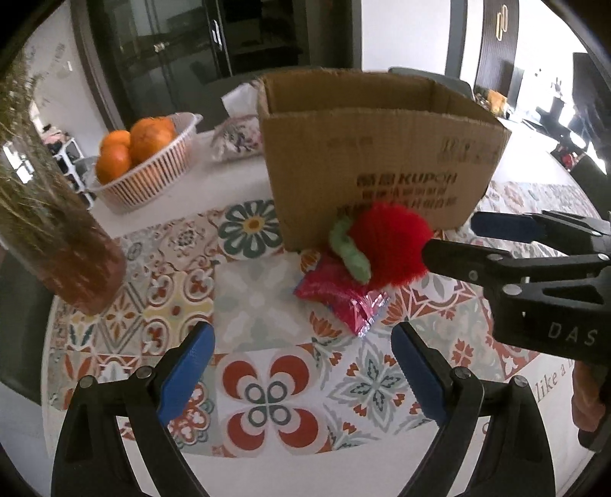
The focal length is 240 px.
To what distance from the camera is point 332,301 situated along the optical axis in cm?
19.9

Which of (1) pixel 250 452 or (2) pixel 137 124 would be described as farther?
(2) pixel 137 124

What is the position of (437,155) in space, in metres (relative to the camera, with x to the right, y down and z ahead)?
(0.112, -0.087, 0.158)

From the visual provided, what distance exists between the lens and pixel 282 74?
20.5 cm

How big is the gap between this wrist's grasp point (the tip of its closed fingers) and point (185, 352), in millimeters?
68

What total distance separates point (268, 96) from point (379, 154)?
162 millimetres

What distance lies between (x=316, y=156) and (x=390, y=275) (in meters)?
0.11

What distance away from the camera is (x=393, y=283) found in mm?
187

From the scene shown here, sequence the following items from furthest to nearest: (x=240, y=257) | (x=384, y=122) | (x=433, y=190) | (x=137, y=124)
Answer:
(x=137, y=124)
(x=240, y=257)
(x=433, y=190)
(x=384, y=122)

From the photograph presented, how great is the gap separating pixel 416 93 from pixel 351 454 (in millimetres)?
406

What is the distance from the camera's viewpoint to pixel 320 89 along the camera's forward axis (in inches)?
8.82

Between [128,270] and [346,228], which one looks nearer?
[346,228]

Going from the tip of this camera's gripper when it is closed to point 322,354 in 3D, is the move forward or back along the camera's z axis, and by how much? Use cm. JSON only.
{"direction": "forward", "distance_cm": 6.2}

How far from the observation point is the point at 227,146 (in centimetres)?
33.5

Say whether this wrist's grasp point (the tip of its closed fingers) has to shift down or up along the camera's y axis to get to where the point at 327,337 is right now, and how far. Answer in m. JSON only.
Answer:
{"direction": "down", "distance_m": 0.034}

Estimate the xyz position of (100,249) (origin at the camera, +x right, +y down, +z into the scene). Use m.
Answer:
(-0.259, -0.014, 0.218)

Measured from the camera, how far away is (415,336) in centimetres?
9.3

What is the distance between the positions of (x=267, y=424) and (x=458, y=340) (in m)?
0.19

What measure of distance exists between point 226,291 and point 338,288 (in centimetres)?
11.5

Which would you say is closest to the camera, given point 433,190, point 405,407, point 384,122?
point 384,122

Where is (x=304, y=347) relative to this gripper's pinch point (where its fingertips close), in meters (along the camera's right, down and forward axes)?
(0.002, 0.042, 0.067)

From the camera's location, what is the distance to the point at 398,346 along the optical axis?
102 millimetres

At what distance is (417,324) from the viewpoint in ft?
0.65

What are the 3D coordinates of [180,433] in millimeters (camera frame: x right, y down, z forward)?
(-114, 162, 152)

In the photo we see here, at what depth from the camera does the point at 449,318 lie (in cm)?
19.7

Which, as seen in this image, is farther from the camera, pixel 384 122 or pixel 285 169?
pixel 285 169

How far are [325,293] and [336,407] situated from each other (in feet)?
0.33
